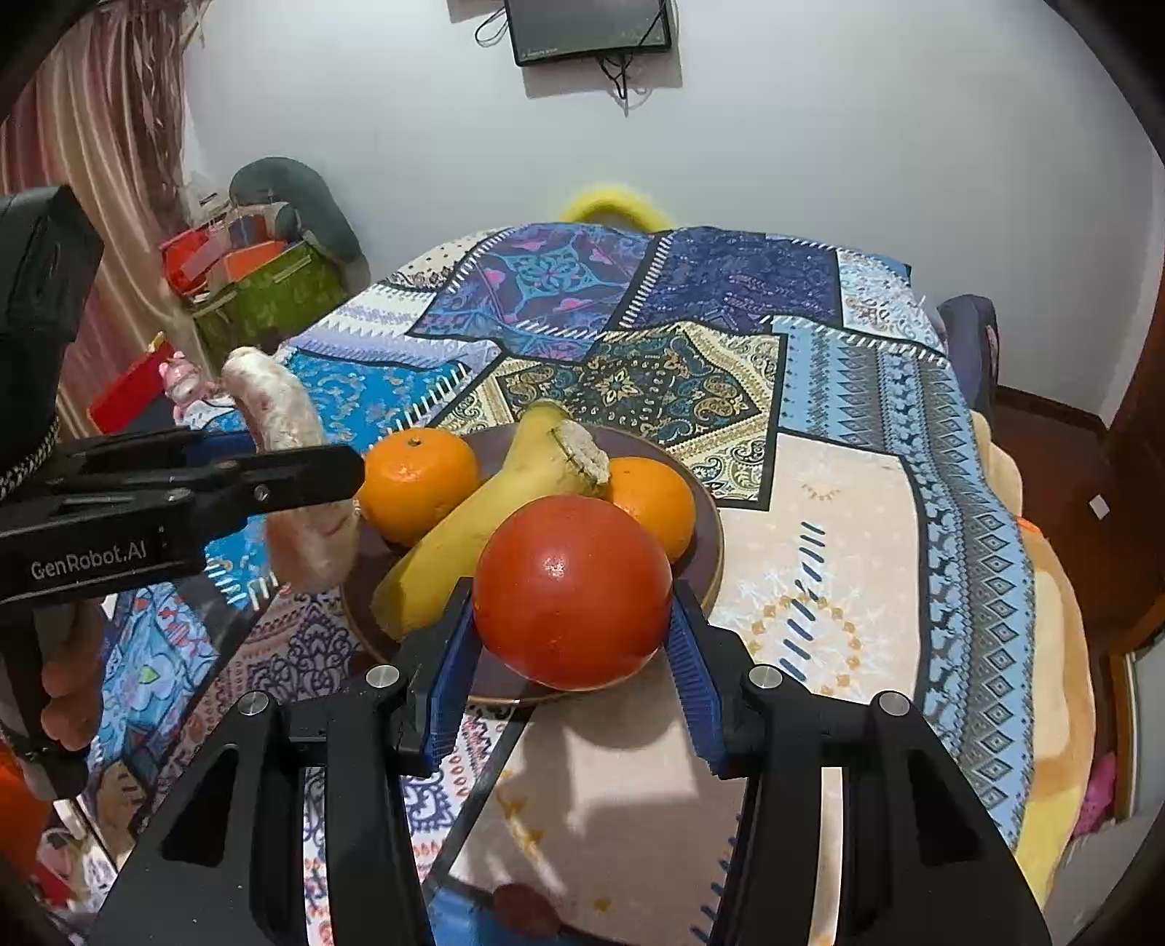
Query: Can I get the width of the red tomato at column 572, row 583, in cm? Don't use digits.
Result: Five centimetres
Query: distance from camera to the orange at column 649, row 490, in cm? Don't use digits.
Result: Nineteen centimetres
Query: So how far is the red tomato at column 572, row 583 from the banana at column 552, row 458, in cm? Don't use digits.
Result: Eight centimetres
